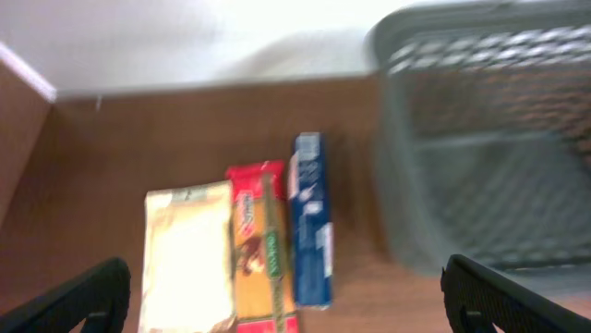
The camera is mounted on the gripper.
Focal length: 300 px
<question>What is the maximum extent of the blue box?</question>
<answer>Around 10.5 inches, longest side.</answer>
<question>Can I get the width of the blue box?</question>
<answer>2.2 inches or so.</answer>
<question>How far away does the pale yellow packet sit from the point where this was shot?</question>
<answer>I'd estimate 19.1 inches.</answer>
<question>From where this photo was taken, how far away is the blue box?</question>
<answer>Close to 17.5 inches.</answer>
